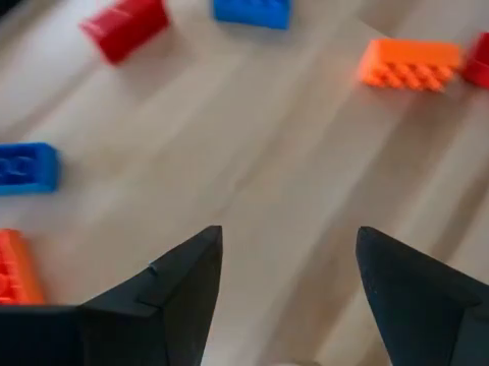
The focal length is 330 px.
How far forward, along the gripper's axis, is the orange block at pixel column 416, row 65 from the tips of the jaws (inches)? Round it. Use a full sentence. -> The forward distance from the fingertips along the gripper's axis to the orange block at pixel column 416, row 65 is 7 inches.
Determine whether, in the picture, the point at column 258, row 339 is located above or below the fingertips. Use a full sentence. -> In the picture, the point at column 258, row 339 is below the fingertips.
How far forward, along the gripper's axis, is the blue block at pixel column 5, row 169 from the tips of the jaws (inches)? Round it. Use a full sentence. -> The forward distance from the fingertips along the gripper's axis to the blue block at pixel column 5, row 169 is 5 inches.
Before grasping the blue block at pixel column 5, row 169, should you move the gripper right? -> no
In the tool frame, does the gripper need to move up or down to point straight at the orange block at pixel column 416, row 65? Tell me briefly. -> Shift up.
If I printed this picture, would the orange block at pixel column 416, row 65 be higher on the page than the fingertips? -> Yes.
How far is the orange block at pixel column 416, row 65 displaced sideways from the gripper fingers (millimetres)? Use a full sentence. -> To be in line with the orange block at pixel column 416, row 65, the fingertips should slide 102 millimetres to the right.
